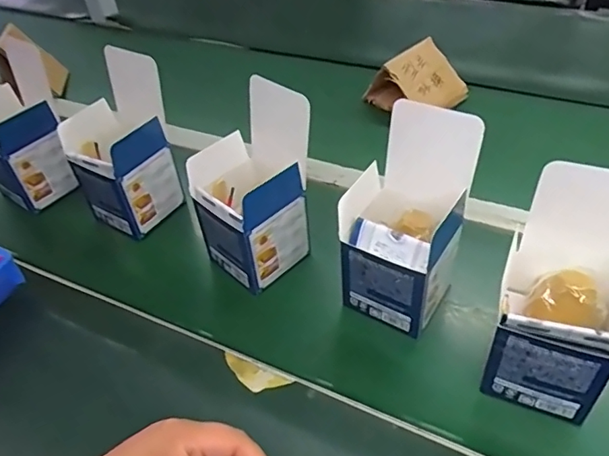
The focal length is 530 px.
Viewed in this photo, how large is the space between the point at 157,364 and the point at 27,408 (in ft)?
0.422

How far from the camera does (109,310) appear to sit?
51.9 centimetres

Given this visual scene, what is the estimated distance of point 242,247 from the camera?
49.7 centimetres

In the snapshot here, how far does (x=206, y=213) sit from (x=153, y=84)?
0.160m

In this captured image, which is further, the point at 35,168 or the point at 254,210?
the point at 35,168

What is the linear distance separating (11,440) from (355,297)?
342 millimetres

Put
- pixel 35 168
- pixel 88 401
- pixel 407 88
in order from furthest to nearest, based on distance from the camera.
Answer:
1. pixel 407 88
2. pixel 35 168
3. pixel 88 401

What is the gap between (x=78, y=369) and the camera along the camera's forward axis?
1.671 ft

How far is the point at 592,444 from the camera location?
0.417 meters

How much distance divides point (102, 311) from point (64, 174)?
0.203 meters

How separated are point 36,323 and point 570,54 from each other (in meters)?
0.963

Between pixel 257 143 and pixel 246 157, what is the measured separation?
23mm

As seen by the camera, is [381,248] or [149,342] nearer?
[381,248]

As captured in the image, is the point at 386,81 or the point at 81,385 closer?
the point at 81,385

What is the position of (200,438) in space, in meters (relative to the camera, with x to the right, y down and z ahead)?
(-0.071, 0.144, 0.358)

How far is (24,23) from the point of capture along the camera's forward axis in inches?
38.87

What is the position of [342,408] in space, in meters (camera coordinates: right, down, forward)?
(0.032, 0.151, 0.439)

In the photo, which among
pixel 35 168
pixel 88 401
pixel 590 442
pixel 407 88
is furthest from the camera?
pixel 407 88

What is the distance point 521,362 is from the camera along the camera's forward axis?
400mm

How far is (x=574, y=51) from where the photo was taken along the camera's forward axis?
95.6cm

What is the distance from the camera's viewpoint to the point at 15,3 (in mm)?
943

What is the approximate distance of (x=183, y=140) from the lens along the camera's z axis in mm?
726

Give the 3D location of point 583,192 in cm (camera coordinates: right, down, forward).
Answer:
(19.8, -2.5, 37.3)
